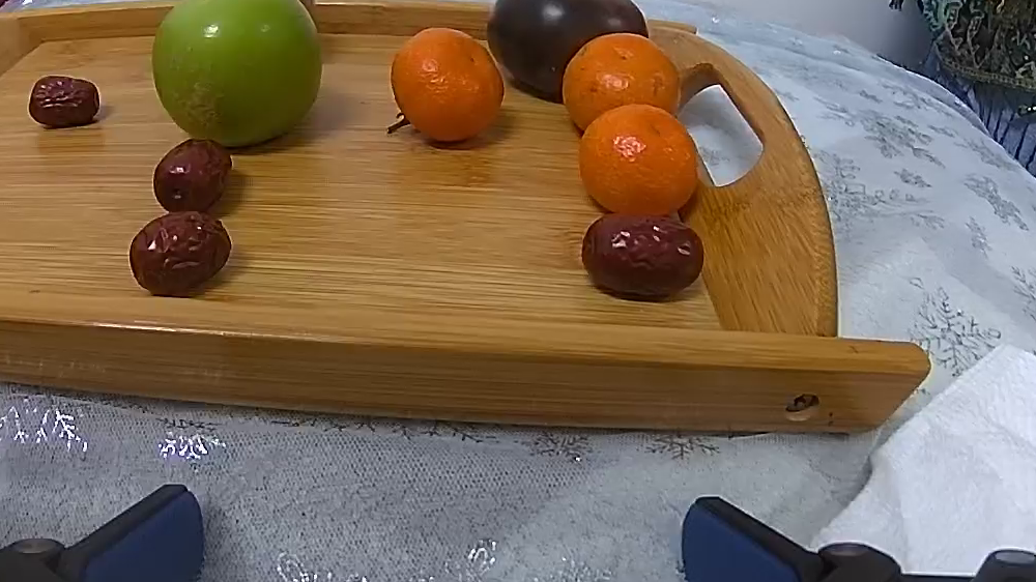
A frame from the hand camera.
For a 10 mm opening, is the dark purple fruit at 635,257 narrow enough? Answer yes or no.
Answer:
no
How much length does the dark purple fruit at 635,257 have (mm)?
Answer:
about 31 mm
How far is it from the green apple at 237,51 over to the wooden tray at 399,275 (mm)?
Answer:
about 94 mm
Compute the depth of the dark purple fruit at 635,257 in camera coordinates. I need it in mm.
Answer:
about 190 mm
